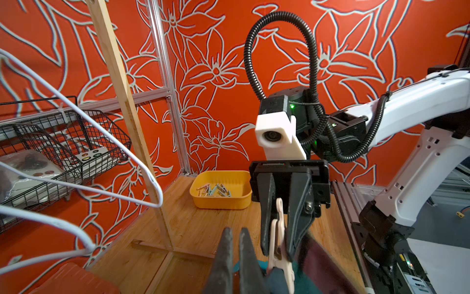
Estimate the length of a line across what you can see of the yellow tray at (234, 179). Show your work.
Real span ≈ 16.7 cm
Edge pixels: (220, 170), (220, 209)
Span in the image = 209 - 170 = 39 px
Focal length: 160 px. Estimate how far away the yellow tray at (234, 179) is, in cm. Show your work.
Depth = focal length * real span / span in the image = 160 * 16.7 / 39 = 68.5 cm
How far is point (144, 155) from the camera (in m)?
0.347
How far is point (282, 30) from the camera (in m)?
0.573
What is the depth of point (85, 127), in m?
0.435
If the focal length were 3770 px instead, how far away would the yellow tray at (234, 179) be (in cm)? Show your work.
Depth = focal length * real span / span in the image = 3770 * 16.7 / 39 = 1614.3 cm
